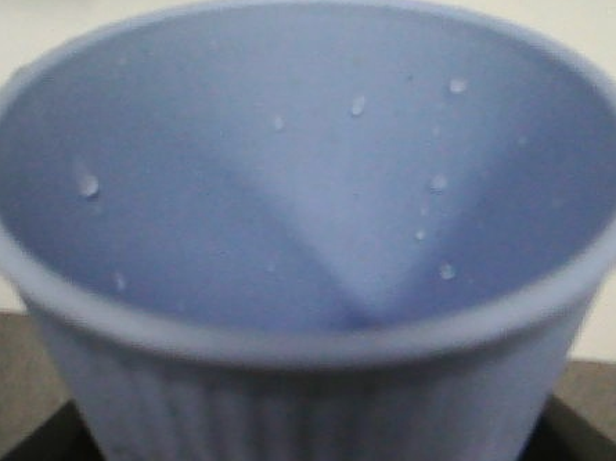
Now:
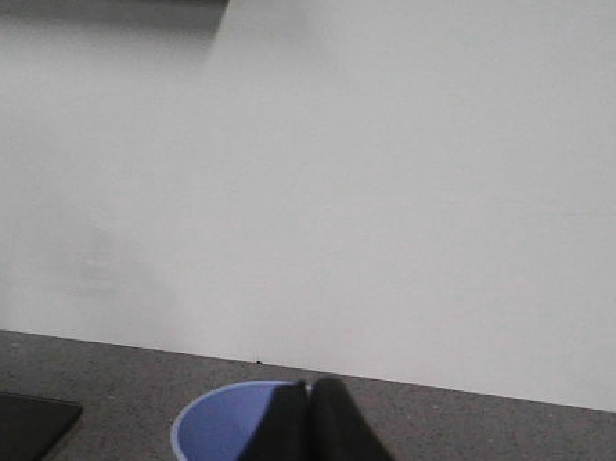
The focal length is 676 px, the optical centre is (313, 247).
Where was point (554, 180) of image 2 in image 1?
hidden
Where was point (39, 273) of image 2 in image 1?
out of view
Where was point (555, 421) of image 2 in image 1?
hidden
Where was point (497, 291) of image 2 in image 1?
hidden
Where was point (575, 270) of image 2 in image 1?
hidden
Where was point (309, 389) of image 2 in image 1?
on the gripper
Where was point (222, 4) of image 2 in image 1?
out of view
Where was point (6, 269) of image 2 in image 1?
out of view
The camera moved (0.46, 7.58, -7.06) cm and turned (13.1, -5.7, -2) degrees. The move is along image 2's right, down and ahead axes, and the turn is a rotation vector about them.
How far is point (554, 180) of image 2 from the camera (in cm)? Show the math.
Match in image 1: hidden, so can't triangulate
Depth ≈ 49.7 cm
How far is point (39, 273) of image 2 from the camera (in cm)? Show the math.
Match in image 1: out of view, so can't triangulate
Depth ≈ 58.6 cm
